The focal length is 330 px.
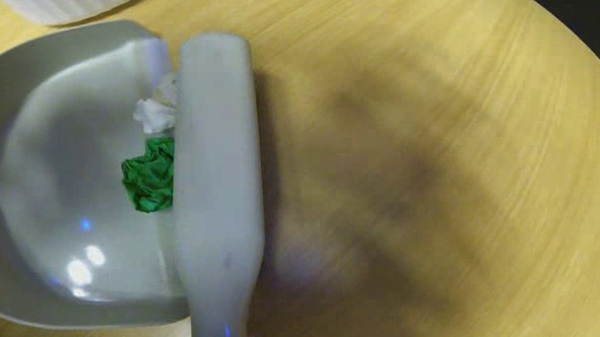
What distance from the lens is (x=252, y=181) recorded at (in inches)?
4.63

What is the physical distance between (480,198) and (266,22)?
0.182 m

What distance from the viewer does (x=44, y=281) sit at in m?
0.132

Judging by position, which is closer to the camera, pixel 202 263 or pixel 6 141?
pixel 202 263

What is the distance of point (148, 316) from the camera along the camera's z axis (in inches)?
5.00

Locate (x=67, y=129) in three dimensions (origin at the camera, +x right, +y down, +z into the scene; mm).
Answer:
(-133, -32, 155)

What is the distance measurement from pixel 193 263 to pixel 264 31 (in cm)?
16.5

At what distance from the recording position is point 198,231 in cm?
10.6

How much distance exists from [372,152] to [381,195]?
27mm

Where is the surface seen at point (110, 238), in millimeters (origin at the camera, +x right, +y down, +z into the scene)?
(-99, 40, 145)

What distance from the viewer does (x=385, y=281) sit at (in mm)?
166

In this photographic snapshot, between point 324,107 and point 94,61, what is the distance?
0.475 feet

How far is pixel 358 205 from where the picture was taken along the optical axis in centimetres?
17.3

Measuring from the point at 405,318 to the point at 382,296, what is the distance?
0.023 meters

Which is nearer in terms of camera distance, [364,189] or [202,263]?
[202,263]

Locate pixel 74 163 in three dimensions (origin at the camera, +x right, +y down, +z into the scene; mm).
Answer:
(-124, -7, 151)

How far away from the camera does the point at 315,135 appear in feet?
0.589

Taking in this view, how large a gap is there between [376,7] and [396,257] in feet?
0.625

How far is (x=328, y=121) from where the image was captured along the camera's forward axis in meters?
0.182

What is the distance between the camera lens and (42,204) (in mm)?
143
